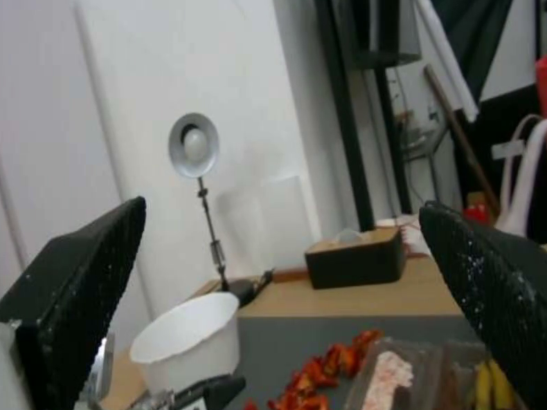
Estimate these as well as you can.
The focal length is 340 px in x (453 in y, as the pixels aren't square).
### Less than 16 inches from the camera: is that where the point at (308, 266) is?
no

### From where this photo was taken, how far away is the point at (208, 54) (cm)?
About 110 centimetres from the camera.

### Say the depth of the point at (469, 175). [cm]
About 270 centimetres from the camera.

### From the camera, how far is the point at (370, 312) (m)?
About 0.73 metres from the camera.

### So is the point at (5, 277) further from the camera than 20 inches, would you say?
yes

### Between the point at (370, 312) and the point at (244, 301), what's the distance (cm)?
I get 39 centimetres.

